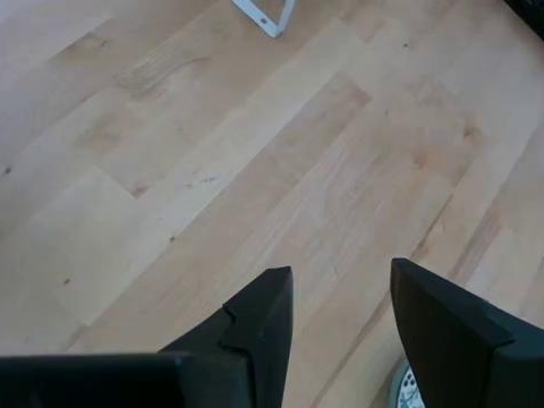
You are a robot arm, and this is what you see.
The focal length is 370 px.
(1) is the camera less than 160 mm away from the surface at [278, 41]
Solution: no
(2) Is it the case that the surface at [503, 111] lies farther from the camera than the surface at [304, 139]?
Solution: yes
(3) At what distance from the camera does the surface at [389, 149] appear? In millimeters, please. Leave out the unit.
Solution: 392
